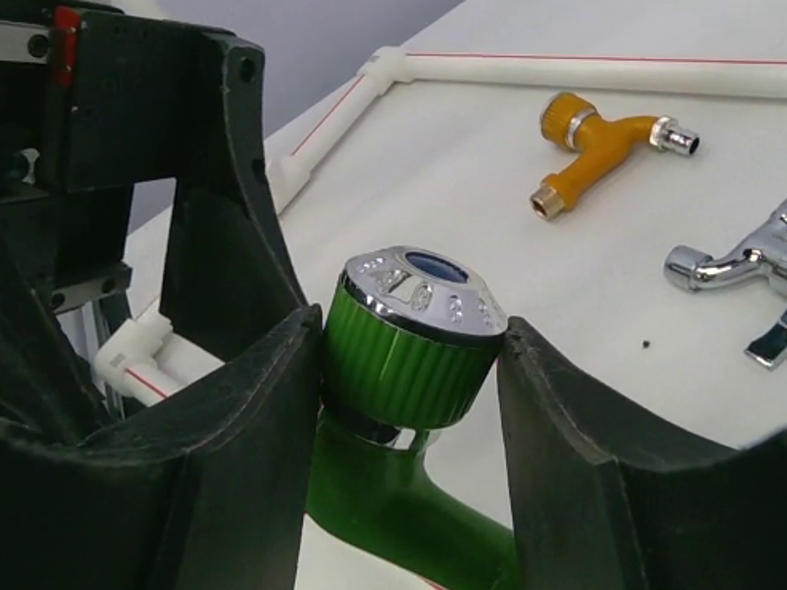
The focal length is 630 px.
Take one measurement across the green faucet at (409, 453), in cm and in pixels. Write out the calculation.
Actual span ≈ 7.2 cm
Opposite edges: (396, 247), (417, 573)
Span in the image = √((417 - 396)² + (573 - 247)²) = 327 px
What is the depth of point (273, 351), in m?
0.12
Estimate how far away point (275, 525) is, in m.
0.10
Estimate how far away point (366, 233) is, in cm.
49.5
